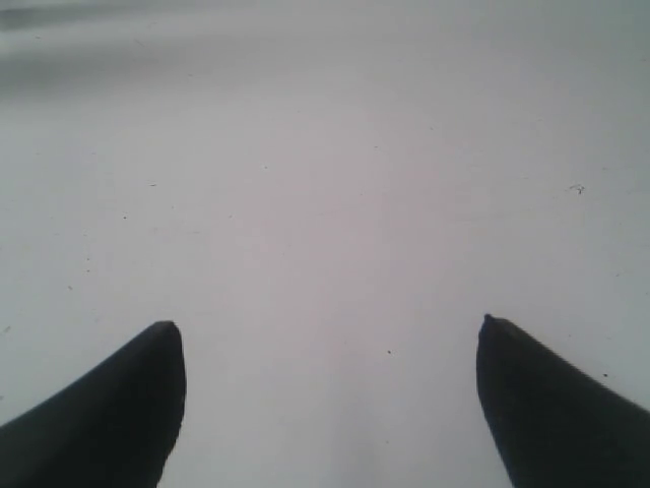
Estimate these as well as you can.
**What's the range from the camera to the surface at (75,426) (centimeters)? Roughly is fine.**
7 cm

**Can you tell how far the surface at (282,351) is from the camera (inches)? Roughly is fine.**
10 in

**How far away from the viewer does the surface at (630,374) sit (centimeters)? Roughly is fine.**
25 cm

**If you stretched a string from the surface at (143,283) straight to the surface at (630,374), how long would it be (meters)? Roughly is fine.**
0.26 m

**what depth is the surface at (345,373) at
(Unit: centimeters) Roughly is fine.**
25 cm

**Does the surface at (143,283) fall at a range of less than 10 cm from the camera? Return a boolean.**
false

